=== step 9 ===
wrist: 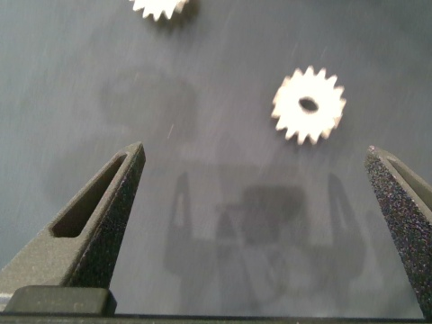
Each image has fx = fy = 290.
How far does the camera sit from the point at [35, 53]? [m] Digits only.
0.221
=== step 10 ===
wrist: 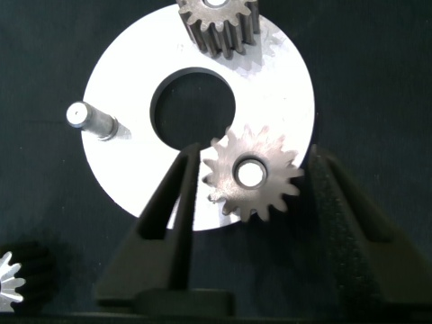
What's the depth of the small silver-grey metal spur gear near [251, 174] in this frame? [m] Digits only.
0.128
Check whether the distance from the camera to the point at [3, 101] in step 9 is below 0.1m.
no
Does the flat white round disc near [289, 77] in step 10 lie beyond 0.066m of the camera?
yes
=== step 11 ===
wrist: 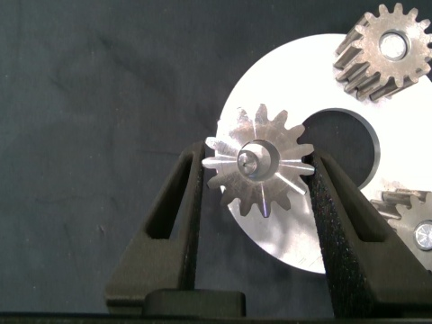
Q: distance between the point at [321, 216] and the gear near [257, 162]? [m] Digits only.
0.031
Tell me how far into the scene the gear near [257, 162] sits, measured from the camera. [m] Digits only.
0.113
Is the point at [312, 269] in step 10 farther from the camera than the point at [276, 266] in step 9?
no
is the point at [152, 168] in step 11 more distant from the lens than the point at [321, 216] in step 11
yes
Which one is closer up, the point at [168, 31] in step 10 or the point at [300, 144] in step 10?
point at [300, 144] in step 10
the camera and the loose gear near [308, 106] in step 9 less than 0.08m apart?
no
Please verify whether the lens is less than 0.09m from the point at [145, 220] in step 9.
no
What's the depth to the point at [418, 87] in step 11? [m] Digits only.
0.166
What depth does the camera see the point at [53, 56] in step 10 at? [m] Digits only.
0.200
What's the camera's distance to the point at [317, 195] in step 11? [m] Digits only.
0.105
